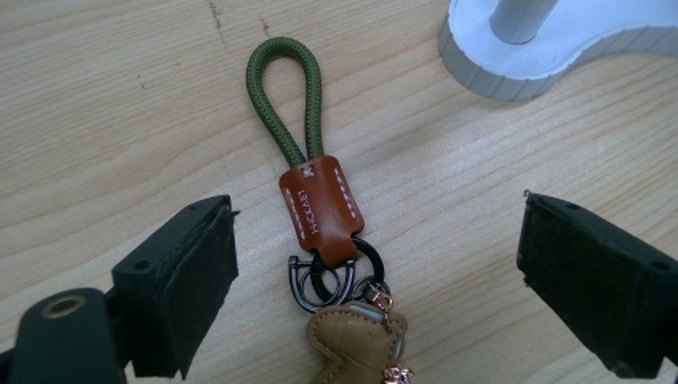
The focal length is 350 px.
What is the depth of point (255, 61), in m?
0.15
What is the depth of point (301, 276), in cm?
13.4
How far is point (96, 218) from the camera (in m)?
0.14
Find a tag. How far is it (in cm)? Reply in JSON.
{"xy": [323, 210], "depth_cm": 12.9}
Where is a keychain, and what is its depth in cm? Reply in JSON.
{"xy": [357, 330], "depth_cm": 11.8}
